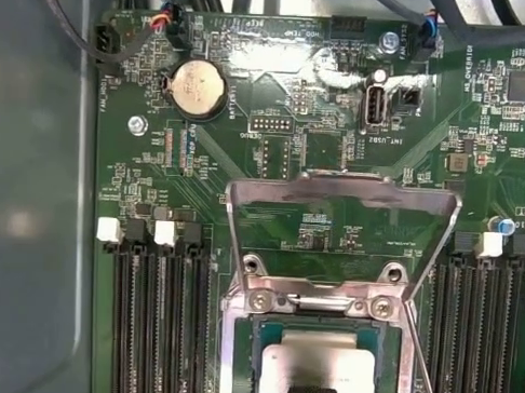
Looking from the camera, should the label 'the round battery at pixel (198, 89) is on the right of the cpu' be rejected?
(A) yes (B) no
Answer: A
To swap the places of the cpu and the round battery at pixel (198, 89), which way in the image must the cpu move, right or left?
(A) right (B) left
Answer: B
